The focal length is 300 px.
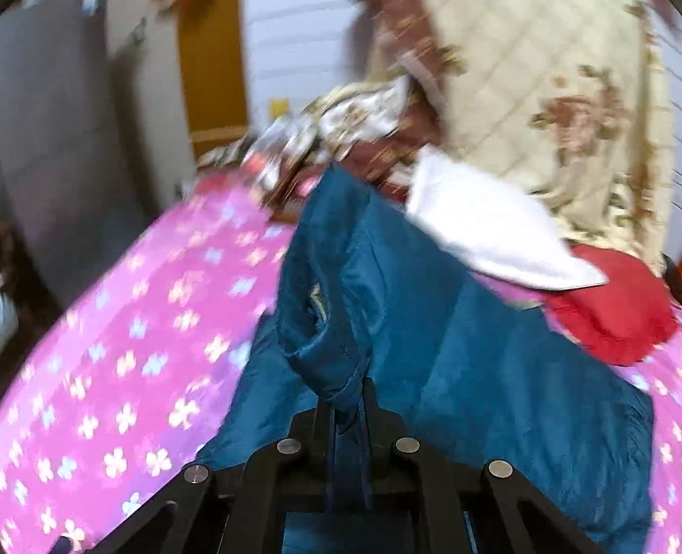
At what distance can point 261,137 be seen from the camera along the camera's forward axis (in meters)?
0.780

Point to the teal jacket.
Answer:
(433,335)

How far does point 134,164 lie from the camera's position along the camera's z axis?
1195 millimetres

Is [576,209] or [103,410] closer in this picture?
[103,410]

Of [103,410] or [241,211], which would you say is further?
[241,211]

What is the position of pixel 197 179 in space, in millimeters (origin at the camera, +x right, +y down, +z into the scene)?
(-427, -303, 800)

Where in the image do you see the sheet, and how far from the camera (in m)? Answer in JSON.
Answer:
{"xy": [117, 355], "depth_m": 0.368}

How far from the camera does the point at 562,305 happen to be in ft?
1.404

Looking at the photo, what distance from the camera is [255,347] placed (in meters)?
0.331

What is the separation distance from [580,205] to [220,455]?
996 mm

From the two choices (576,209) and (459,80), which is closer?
(459,80)

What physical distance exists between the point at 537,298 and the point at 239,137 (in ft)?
3.622

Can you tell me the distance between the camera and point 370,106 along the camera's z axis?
0.716 m

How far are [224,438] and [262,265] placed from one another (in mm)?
343

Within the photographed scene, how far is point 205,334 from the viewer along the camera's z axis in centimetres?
40.7

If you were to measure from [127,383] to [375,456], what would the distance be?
1.397 feet

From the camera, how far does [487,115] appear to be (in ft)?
2.138

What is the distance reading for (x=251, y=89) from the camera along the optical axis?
0.921m

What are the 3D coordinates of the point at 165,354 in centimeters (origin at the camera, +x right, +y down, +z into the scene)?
(-25.7, 10.7, 37.4)
